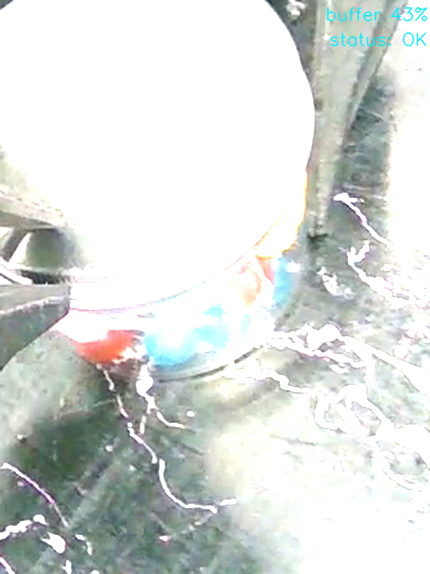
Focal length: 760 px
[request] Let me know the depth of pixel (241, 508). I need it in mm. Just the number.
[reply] 186
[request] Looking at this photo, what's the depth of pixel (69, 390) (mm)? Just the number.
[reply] 203
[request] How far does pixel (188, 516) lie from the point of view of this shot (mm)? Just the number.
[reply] 186
